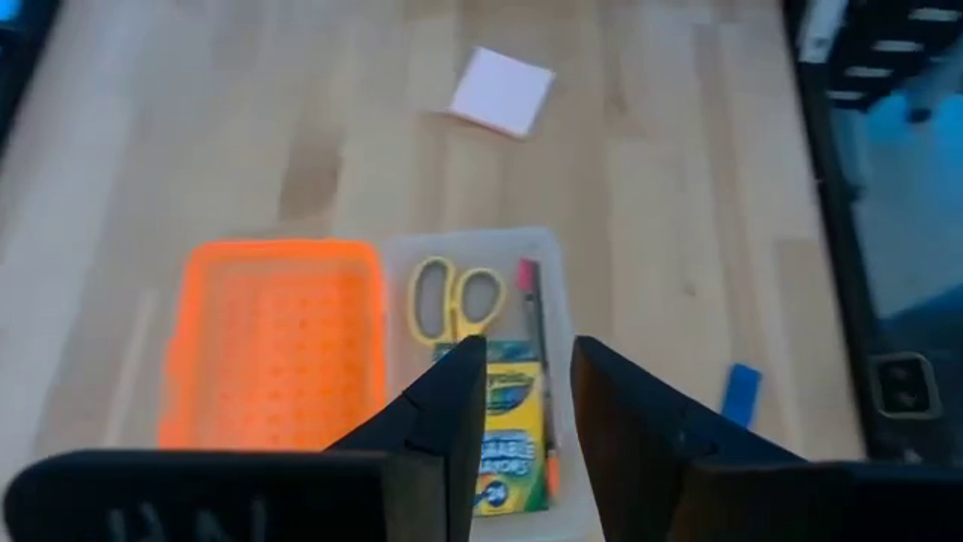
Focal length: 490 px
1. How far are the gripper fingertips from the orange lid seen at <276, 354>?
1) 30.1 cm
2) 20.8 cm
1
2. How far are the gripper fingertips from the yellow-handled scissors seen at <453, 321>?
1) 10.1 cm
2) 16.3 cm
3) 26.4 cm
3
3. How far are the gripper fingertips from the yellow-green crayon box seen at <513, 482>?
1) 44.3 cm
2) 23.3 cm
2
